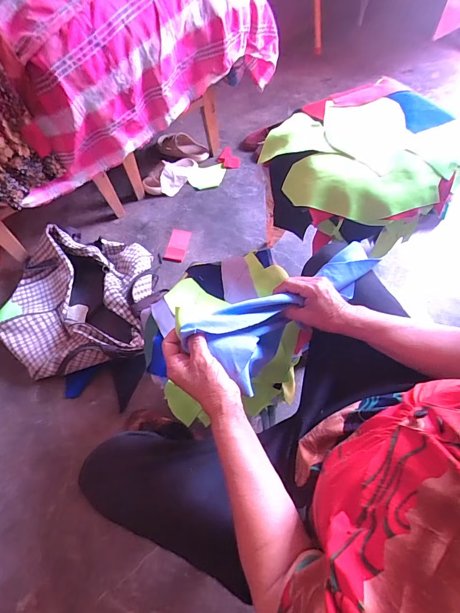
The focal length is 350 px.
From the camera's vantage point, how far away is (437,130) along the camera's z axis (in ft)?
2.13

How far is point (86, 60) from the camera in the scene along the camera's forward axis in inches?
31.77

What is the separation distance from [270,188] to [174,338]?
0.43m

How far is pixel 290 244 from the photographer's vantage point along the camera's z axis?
113.0 centimetres

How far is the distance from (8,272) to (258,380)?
1.04 meters

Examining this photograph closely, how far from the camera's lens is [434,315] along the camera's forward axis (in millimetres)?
992

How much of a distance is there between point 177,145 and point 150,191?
27.4cm

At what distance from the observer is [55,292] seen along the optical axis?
42.39 inches

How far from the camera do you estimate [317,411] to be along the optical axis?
501 mm

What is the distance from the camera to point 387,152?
0.63m

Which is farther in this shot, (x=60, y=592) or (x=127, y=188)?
(x=127, y=188)

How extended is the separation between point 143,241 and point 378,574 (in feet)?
3.80

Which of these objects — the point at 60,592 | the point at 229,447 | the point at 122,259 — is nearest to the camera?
the point at 229,447

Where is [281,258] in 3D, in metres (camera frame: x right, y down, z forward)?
(0.169, -0.157, 1.146)

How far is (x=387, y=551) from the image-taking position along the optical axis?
228 mm

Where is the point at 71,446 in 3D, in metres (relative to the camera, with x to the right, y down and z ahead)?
(-0.412, 0.365, 0.904)

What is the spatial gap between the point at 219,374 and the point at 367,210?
43.9 cm

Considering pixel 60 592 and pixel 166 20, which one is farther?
pixel 166 20

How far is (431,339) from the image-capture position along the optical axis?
46.6 centimetres

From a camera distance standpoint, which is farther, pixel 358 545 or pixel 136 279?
pixel 136 279

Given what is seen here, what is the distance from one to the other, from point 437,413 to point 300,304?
24.3cm

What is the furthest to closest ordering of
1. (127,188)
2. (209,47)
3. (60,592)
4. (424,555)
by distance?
1. (127,188)
2. (209,47)
3. (60,592)
4. (424,555)

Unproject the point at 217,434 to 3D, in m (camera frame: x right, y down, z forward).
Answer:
(-0.014, 0.146, 0.394)
